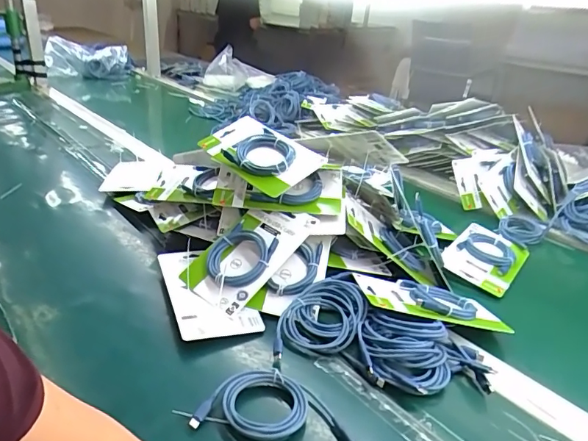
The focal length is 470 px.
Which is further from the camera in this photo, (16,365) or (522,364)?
(522,364)

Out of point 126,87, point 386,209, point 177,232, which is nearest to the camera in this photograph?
point 177,232

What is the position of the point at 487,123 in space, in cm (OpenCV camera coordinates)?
(40.8, -20.5, 102.7)

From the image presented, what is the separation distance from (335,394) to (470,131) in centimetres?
75.3

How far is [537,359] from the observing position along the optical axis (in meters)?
0.58

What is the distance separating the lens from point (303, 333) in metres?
0.56

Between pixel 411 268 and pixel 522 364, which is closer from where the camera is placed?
pixel 522 364

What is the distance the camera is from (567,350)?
59.2cm

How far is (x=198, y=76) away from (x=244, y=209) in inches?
50.96

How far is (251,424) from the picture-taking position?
1.430 feet

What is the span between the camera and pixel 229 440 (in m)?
0.42

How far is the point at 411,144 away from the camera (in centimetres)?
109.5

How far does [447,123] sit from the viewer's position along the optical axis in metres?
1.04

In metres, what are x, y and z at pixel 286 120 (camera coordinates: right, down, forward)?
(-0.025, -0.296, 1.396)

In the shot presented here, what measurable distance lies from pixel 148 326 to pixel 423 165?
77.5 cm

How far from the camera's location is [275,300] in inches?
23.54

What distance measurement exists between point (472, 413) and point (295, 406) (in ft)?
0.59

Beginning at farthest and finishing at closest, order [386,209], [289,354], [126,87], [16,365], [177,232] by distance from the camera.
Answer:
[126,87] > [386,209] > [177,232] > [289,354] > [16,365]

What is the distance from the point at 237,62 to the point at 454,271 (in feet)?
4.37

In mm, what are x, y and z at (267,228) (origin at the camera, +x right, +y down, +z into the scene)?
(-36, 11, 639)

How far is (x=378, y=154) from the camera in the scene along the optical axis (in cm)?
69.4

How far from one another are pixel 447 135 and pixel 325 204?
1.637ft

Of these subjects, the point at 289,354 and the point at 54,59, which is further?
the point at 54,59
